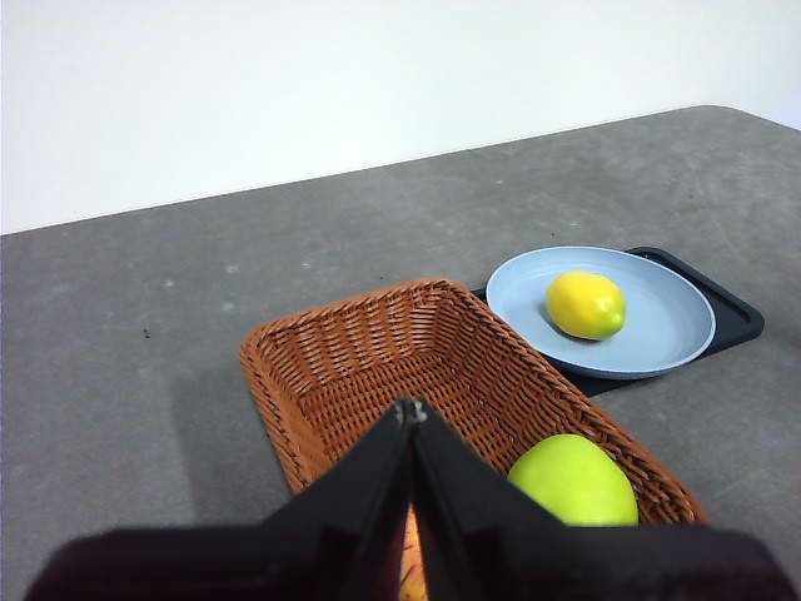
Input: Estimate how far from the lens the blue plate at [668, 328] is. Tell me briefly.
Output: It's roughly 52.2 cm from the lens.
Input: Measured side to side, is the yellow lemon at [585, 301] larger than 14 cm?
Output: no
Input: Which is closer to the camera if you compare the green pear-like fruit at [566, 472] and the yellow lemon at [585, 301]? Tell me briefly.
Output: I'd say the green pear-like fruit.
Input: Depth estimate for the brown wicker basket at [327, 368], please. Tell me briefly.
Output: Roughly 46.3 cm.
